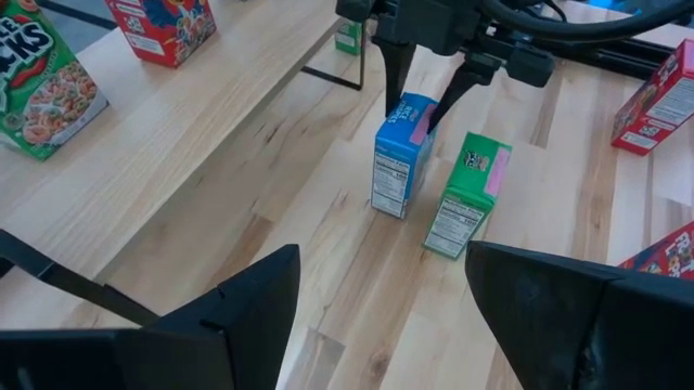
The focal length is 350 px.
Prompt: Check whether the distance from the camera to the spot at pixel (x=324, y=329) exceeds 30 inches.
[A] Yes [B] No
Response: [B] No

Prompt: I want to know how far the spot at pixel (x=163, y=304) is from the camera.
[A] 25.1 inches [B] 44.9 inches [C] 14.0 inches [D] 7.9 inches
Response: [C] 14.0 inches

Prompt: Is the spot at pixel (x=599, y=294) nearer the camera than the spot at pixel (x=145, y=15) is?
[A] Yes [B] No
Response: [A] Yes

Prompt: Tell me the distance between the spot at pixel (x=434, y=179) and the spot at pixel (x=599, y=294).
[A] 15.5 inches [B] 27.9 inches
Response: [A] 15.5 inches

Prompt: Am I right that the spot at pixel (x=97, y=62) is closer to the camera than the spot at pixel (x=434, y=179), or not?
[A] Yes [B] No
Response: [A] Yes

